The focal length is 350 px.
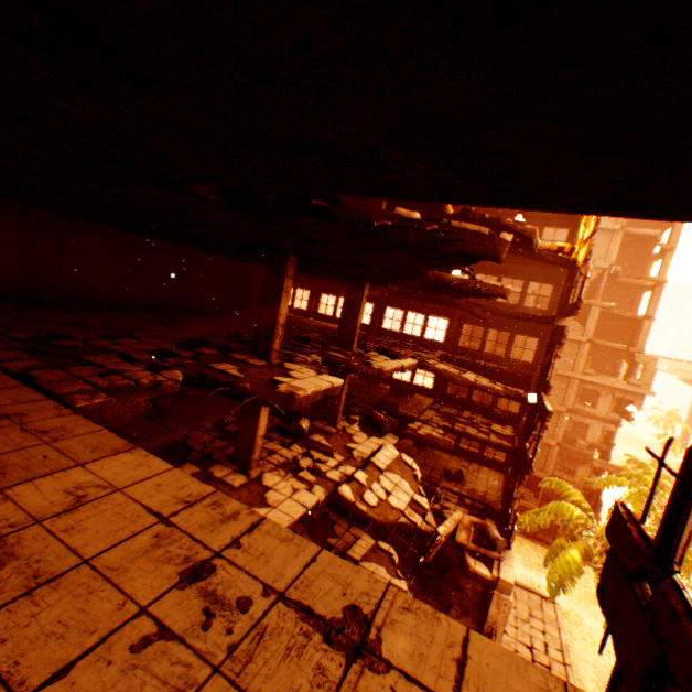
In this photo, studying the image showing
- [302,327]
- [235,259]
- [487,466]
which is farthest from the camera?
[487,466]

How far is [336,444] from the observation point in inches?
477

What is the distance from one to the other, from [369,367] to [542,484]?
16483 millimetres

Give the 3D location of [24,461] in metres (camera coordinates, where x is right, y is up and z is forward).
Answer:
(-2.78, -0.99, 3.05)

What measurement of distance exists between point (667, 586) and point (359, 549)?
10871 mm

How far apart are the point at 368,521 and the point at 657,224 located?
136ft

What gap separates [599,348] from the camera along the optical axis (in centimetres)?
3768

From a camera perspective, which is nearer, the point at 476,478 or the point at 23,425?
the point at 23,425

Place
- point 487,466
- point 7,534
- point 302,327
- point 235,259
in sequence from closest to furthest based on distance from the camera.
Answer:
point 7,534 → point 235,259 → point 302,327 → point 487,466

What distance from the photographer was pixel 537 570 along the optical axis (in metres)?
28.3

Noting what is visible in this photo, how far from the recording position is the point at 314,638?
203cm

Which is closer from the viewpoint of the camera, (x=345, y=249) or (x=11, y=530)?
(x=11, y=530)

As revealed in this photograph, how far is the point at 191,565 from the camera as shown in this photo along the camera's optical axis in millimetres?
2344

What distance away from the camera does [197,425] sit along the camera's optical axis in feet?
37.0

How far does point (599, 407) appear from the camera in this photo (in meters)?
29.6

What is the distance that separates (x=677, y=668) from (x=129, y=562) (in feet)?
13.0

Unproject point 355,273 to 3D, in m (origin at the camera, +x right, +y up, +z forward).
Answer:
(0.26, 1.99, 9.66)

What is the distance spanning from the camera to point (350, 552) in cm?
1199

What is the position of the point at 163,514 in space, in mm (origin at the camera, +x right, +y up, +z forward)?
(-1428, -1314, 2767)

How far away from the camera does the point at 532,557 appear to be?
2965 cm

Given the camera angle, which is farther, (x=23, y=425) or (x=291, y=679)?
(x=23, y=425)

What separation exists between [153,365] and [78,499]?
414cm

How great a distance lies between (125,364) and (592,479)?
31057mm
